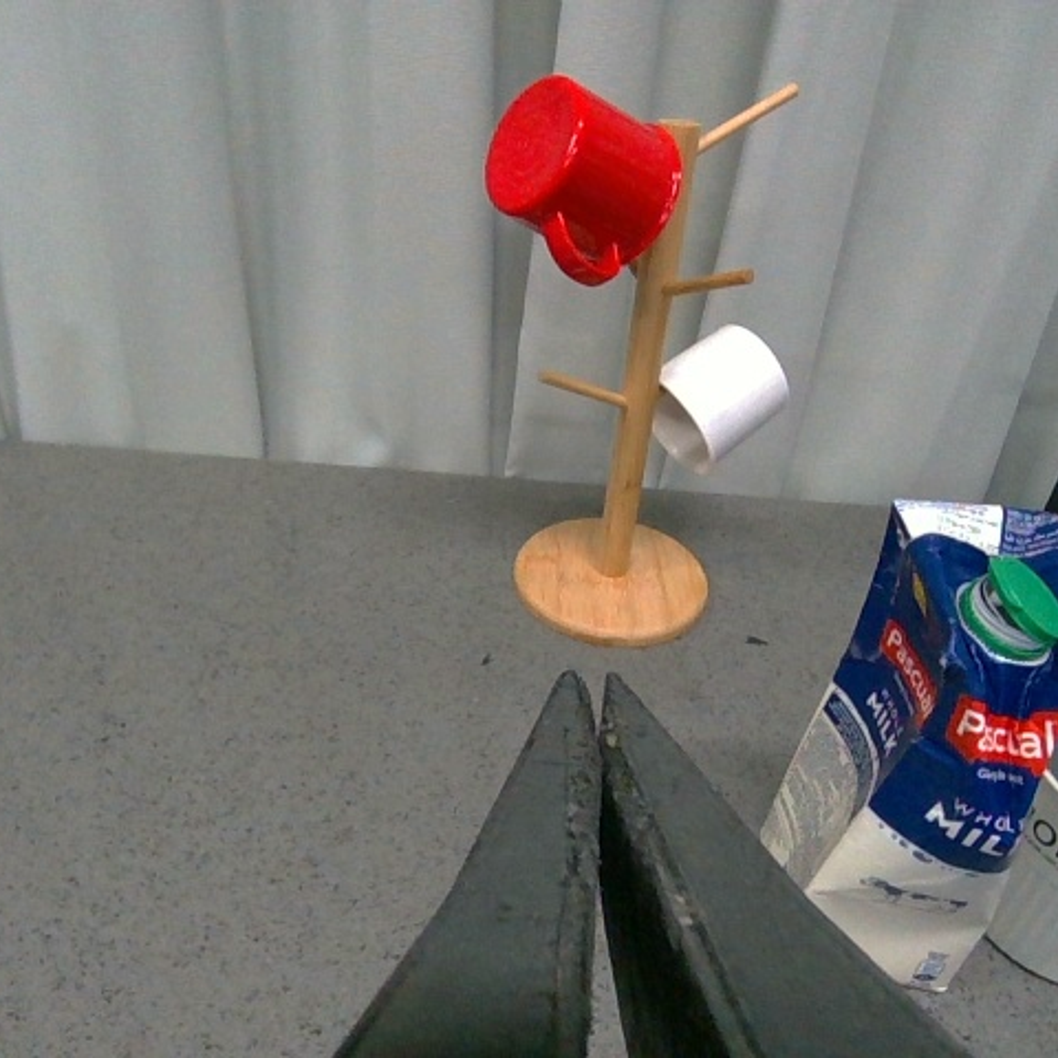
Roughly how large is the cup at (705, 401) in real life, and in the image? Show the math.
Actual size ~ 9.0 cm
Endpoints: (659, 441), (768, 348)
Size in pixels = sqrt((768 - 659)**2 + (441 - 348)**2) = 143 px
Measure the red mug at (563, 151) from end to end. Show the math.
Actual size ~ 9.1 cm
Endpoints: (513, 103), (653, 237)
Size in pixels = sqrt((653 - 513)**2 + (237 - 103)**2) = 194 px
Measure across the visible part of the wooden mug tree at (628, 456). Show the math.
Actual size ~ 28.9 cm
Endpoints: (596, 641), (688, 123)
Size in pixels = sqrt((688 - 596)**2 + (641 - 123)**2) = 526 px
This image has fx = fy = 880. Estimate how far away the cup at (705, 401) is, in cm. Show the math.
Distance from the camera = focal length * actual size / size in pixels = 880 * 9.0 / 143 = 55.4 cm
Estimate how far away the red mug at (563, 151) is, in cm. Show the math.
Distance from the camera = focal length * actual size / size in pixels = 880 * 9.1 / 194 = 41.3 cm
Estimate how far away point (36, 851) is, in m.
0.40
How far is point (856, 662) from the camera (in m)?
0.35
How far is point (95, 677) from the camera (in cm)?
49.1
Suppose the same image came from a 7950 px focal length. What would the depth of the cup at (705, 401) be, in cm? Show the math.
Distance from the camera = focal length * actual size / size in pixels = 7950 * 9.0 / 143 = 500.3 cm
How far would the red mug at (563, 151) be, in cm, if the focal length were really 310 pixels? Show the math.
Distance from the camera = focal length * actual size / size in pixels = 310 * 9.1 / 194 = 14.5 cm
